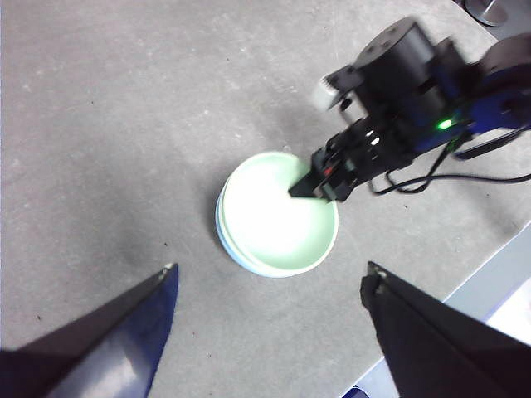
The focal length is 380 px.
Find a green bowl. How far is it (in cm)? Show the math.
Pixel: (284, 234)
Edge pixels: (242, 163), (313, 266)
Apparent size = √((313 − 242)² + (266 − 163)²) = 125 px
Actual size ≈ 14.7 cm
Distance = focal length × actual size ÷ apparent size = 380 × 14.7 ÷ 125 = 44.7 cm
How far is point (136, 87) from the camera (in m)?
0.57
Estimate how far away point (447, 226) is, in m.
0.57
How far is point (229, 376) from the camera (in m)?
0.40
